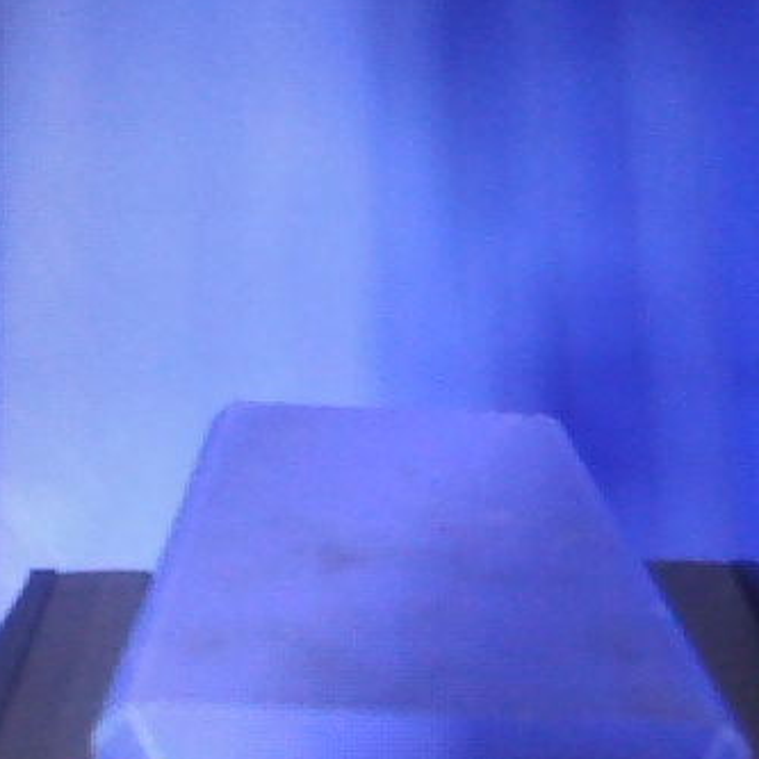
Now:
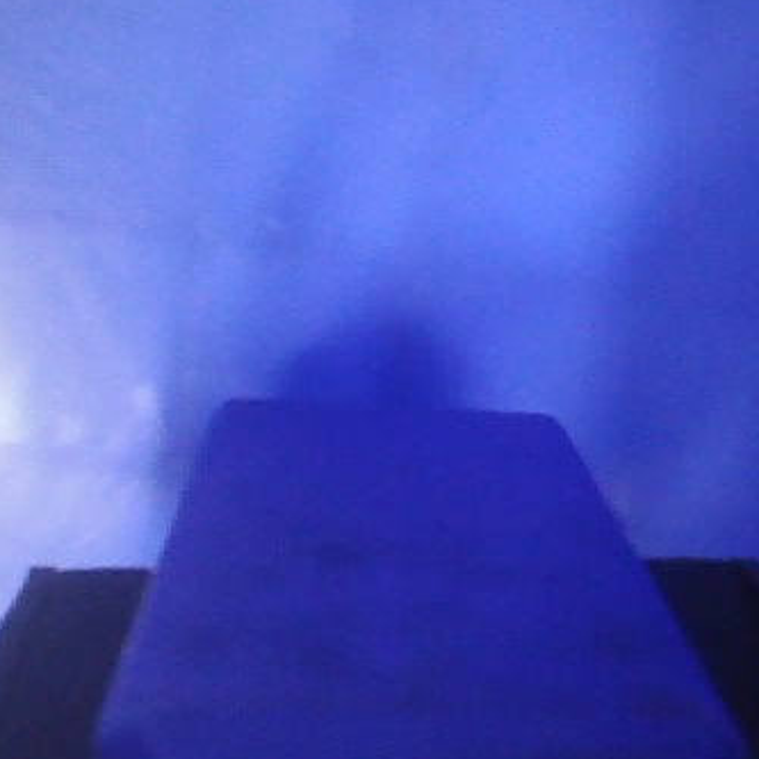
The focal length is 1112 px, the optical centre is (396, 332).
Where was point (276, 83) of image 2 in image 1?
[223, 138]
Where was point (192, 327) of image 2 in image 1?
[203, 230]
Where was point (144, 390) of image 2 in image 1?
[188, 256]
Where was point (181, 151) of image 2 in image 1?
[190, 166]
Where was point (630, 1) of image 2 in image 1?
[352, 96]
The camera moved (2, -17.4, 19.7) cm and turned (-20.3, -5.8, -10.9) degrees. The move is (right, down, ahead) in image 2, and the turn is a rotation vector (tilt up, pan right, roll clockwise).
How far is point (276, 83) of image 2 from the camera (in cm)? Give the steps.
Match in image 1: (223, 138)
Lens distortion: small
Corrected for the turn = (223, 138) rotated by (20.3, 5.8, 10.9) degrees = (407, -333)
Shift in y = -333 - 83 = -416 px
Pixels from centre = -333 - 332 = -665 px
Depth = (focal length × move down - pixels from centre × move ahead) / shift = (1112 × (-17.4) - (-665) × 19.7) / (-416) = (-19348.8 - (-13100.5)) / (-416) = -6248.3 / (-416) = 15.0 cm
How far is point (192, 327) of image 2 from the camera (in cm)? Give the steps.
Match in image 1: (203, 230)
Lens distortion: small
Corrected for the turn = (203, 230) rotated by (20.3, 5.8, 10.9) degrees = (368, -222)
Shift in y = -222 - 327 = -549 px
Pixels from centre = -222 - 332 = -554 px
Depth = (focal length × move down - pixels from centre × move ahead) / shift = (1112 × (-17.4) - (-554) × 19.7) / (-549) = (-19348.8 - (-10913.8)) / (-549) = -8435 / (-549) = 15.4 cm
